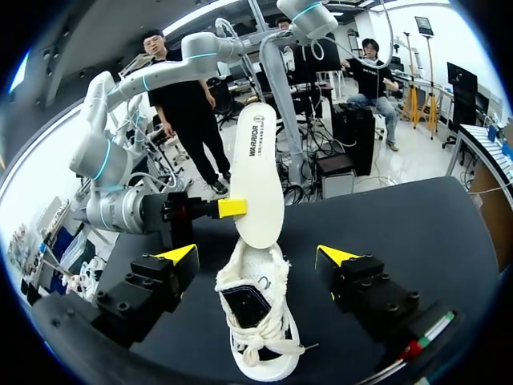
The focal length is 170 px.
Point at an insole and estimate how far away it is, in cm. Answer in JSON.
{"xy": [260, 172], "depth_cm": 24.8}
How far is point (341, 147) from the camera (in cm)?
120.7
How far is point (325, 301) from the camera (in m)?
0.207
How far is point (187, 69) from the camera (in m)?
0.427
